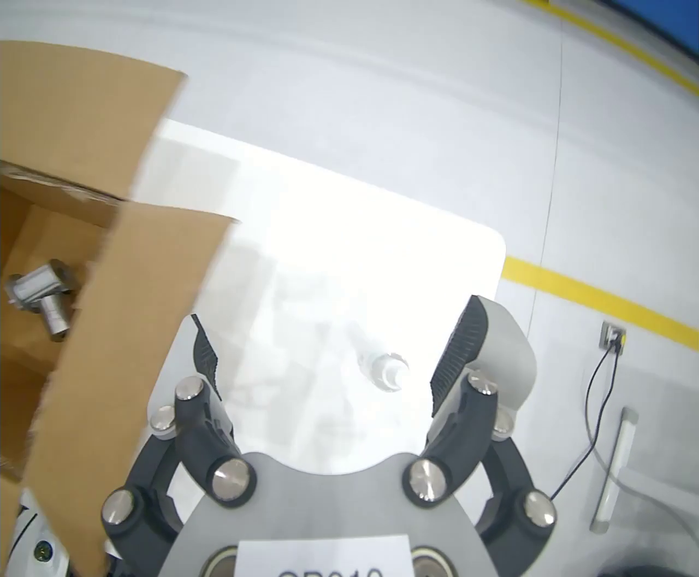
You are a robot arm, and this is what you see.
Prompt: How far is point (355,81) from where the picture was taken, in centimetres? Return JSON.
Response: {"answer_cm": 114.6}

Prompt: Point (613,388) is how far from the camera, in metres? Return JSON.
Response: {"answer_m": 0.982}

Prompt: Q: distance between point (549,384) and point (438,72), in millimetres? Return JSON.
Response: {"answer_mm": 1427}

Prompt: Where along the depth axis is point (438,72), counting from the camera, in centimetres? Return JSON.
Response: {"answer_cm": 118.5}

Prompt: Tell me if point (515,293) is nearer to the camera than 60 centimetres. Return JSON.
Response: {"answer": false}

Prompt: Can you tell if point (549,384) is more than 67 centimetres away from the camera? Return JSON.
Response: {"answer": true}

